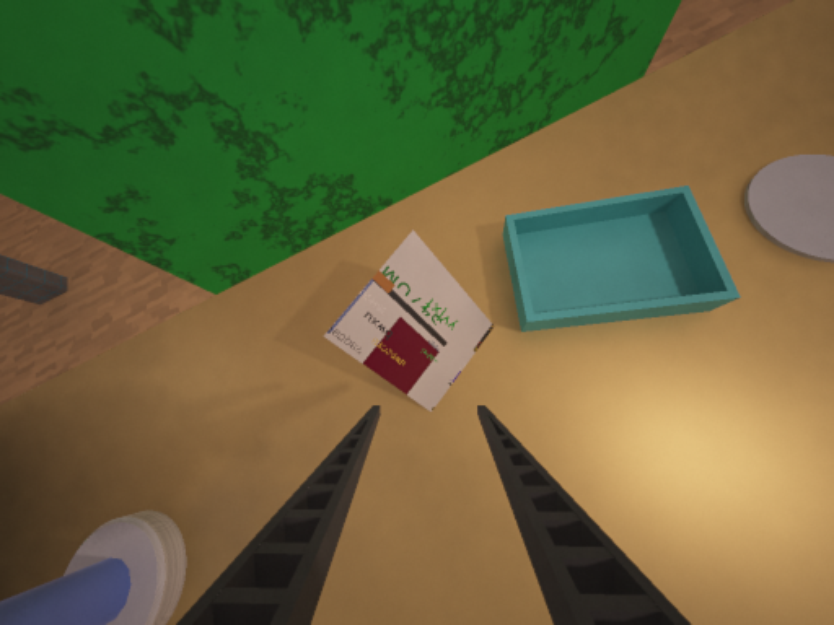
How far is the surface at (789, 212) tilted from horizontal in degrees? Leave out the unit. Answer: 0
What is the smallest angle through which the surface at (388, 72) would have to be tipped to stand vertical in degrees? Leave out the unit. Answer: 0
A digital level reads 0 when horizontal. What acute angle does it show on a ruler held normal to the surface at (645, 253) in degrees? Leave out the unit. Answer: 90
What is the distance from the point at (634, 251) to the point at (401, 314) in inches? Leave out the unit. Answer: 7.8
